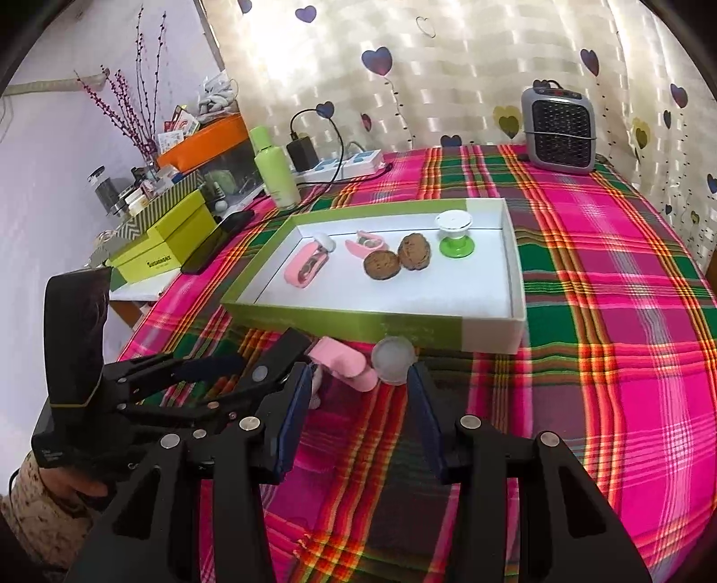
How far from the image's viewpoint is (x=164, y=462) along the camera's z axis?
0.173 ft

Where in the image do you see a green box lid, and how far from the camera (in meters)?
(493, 323), 0.141 meters

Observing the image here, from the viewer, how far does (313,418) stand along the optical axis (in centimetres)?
16.7

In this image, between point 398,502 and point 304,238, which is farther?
point 304,238

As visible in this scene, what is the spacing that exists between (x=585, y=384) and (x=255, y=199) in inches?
25.74

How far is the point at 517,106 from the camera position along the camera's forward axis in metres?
0.378

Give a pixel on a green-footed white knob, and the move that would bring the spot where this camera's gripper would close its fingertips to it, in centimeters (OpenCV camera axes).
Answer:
(453, 233), offset (8.1, -9.3, 9.0)

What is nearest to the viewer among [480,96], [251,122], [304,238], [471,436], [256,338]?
[471,436]

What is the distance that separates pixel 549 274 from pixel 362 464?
0.653ft

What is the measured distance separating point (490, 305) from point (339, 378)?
11.8 cm

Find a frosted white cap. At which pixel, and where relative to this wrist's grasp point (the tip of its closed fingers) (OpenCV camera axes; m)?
(395,358), offset (0.022, -0.002, 0.033)

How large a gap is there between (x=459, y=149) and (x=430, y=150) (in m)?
0.058

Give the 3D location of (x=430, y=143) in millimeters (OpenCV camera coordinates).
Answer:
(155, -330, 496)

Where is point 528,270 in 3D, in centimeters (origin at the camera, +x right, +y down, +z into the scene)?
(14.3, -2.6, 19.7)

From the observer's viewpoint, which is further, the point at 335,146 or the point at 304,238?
the point at 335,146

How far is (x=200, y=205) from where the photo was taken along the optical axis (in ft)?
1.582

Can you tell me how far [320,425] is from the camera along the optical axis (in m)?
0.162

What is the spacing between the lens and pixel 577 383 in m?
0.122

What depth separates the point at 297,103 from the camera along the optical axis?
0.523 meters

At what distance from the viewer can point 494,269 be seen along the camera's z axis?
0.207 metres
